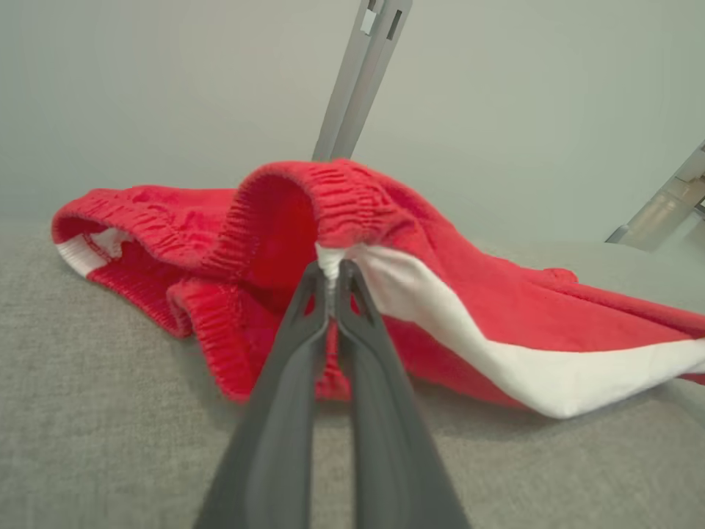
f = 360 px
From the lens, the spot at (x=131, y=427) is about 3.8 inches away.
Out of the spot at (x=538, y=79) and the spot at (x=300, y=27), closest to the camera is the spot at (x=300, y=27).
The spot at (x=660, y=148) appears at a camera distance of 34.0 inches.
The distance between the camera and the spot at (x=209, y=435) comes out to 4.2 inches.
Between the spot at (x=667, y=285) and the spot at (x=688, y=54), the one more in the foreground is the spot at (x=667, y=285).
